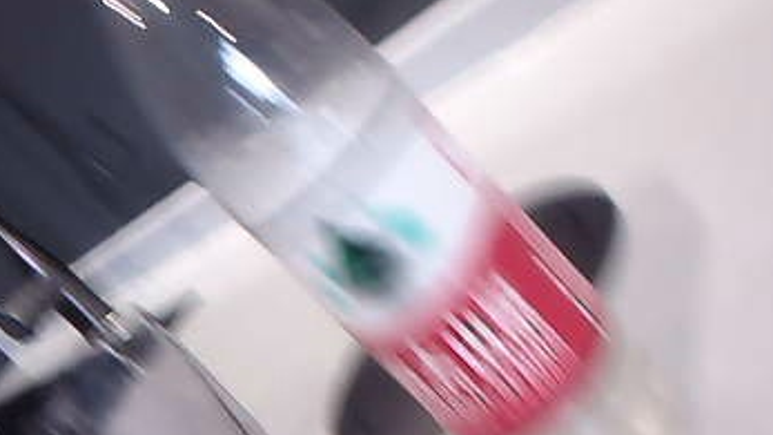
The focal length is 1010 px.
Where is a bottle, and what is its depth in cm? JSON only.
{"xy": [270, 97], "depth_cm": 25.8}
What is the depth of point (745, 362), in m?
0.31
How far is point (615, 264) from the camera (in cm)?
40.7
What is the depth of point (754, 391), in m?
0.29
